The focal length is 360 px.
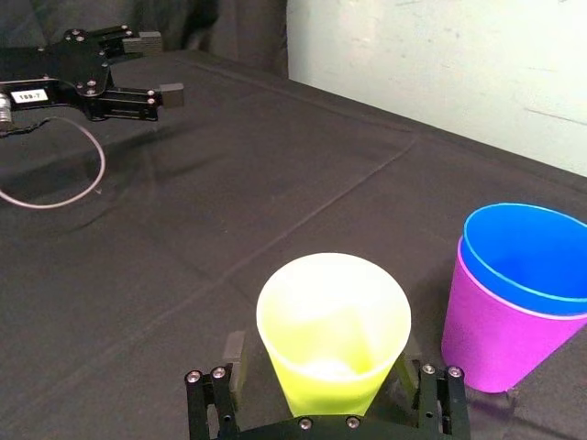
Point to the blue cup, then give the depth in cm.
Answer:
(527, 252), 19.4 cm

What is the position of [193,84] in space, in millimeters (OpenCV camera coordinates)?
(-172, -233, 594)

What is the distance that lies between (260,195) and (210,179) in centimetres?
6.2

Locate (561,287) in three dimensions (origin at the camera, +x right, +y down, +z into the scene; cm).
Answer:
(13.4, 3.1, 18.1)

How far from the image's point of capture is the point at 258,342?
232 mm

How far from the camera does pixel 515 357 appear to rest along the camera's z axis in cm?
17.1

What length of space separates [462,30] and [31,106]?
25.60 inches

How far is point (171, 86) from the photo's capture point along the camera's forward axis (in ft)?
0.966

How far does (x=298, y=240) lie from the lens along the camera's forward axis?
30.5 centimetres

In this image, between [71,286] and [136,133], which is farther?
[136,133]

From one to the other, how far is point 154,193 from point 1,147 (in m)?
0.247

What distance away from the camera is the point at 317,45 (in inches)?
34.36

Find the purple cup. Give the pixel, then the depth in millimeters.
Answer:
(496,335), 164 millimeters

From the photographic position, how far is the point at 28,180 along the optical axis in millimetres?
385

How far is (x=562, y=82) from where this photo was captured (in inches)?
21.71

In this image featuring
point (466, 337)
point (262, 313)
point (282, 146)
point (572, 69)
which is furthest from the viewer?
point (572, 69)

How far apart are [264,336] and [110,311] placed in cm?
15.4

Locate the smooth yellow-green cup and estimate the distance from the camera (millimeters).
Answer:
(333,321), 190 millimeters

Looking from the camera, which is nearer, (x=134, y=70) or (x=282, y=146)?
(x=282, y=146)

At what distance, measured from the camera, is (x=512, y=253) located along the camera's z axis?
19.9 cm
